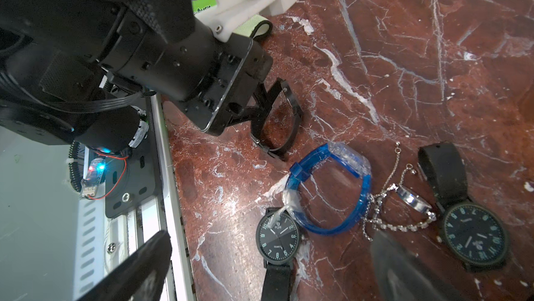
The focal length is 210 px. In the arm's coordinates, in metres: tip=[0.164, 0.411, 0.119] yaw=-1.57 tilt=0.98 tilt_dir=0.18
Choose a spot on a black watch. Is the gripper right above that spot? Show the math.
Black watch: pixel (474, 234)
Where the gripper would land: (301, 241)
Offset right in the picture ≈ 0.128 m
Offset up in the picture ≈ 0.004 m
Picture right, in the arm's axes = (cos(yaw), sin(yaw)) = (cos(-1.57), sin(-1.57)) = (0.001, -1.000)
Picture up, in the arm's axes = (-sin(yaw), cos(yaw)) = (1.000, 0.001)
Move = offset right × picture right + offset up × picture up = 0.128 × (0.001, -1.000) + 0.004 × (1.000, 0.001) = (0.004, -0.128) m
New position = tip + move = (0.164, 0.411) + (0.004, -0.128) = (0.168, 0.283) m
Length of the move = √(0.004² + (-0.128)²) = 0.128 m
Lined up (within 0.02 m)? 0.128 ≥ 0.02, so no
